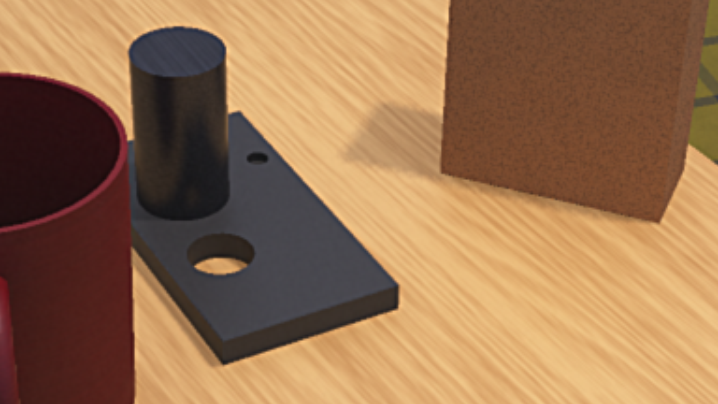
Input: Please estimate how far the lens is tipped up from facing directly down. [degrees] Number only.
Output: 55
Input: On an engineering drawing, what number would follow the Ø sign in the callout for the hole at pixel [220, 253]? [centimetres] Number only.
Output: 2.6
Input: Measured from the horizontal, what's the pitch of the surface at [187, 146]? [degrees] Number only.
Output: 90
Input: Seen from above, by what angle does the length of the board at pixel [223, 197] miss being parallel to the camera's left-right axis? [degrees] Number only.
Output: 61
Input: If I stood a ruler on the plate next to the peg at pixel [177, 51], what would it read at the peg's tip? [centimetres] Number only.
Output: 6.6
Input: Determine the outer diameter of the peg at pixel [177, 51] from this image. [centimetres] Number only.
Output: 3.7
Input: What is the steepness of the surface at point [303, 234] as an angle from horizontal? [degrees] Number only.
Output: 0
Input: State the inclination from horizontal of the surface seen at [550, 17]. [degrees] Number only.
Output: 90
